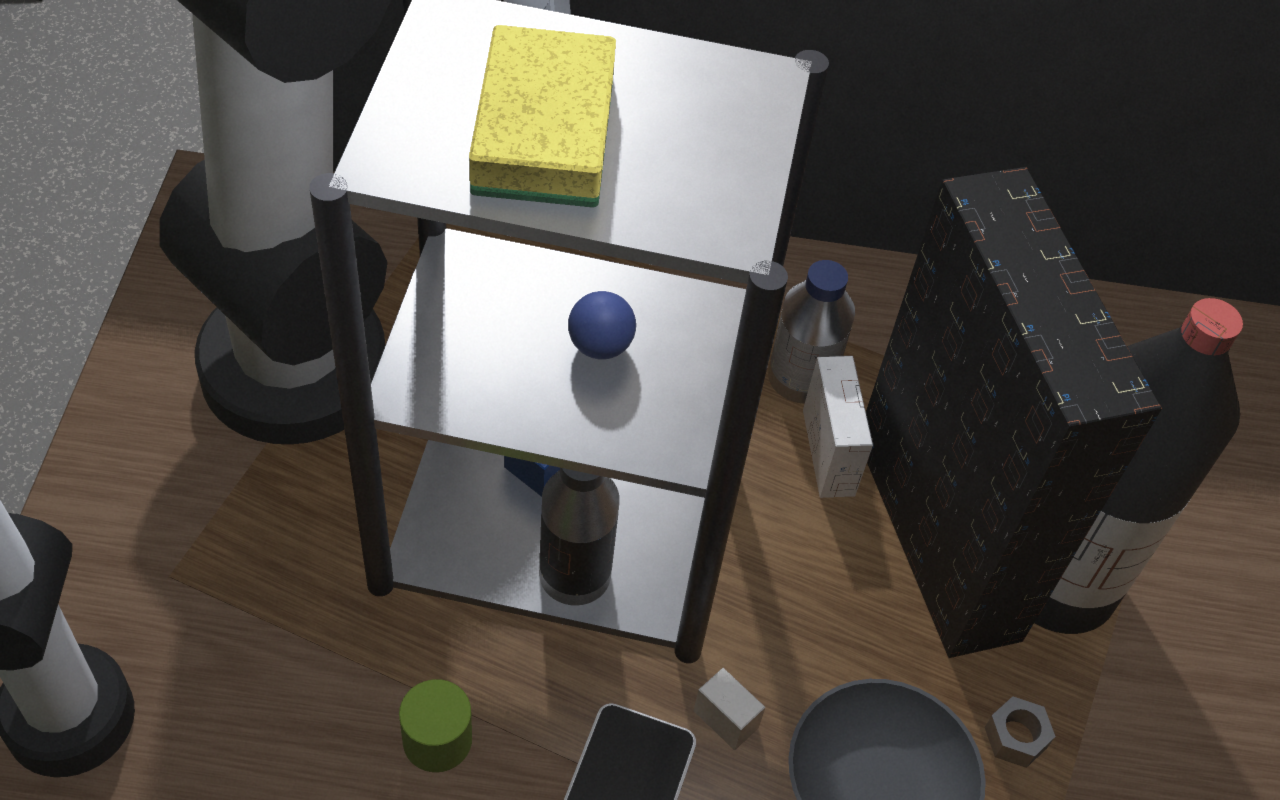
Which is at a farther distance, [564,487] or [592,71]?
[564,487]

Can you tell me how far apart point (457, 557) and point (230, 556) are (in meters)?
0.163

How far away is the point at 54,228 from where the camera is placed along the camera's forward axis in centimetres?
218.5

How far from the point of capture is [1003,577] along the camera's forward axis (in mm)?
1007

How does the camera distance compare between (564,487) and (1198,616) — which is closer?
(564,487)

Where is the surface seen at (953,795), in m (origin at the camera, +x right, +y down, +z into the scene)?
(0.209, 0.264, 1.024)

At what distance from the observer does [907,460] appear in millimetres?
1108

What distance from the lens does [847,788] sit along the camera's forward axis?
1.030 metres

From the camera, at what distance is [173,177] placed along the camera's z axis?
4.316 ft

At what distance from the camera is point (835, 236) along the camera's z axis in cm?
150.1

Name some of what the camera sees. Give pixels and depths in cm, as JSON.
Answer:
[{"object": "bottle", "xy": [811, 328], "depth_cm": 115.0}]

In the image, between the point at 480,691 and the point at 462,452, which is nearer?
the point at 480,691

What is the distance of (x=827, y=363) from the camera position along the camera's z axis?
115.7cm

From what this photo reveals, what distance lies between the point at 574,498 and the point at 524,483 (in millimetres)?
158

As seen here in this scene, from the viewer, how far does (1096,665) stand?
1.103m

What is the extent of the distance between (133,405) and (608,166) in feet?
1.799

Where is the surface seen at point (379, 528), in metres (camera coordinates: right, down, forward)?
(-0.173, 0.086, 1.022)

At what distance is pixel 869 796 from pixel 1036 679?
159 millimetres
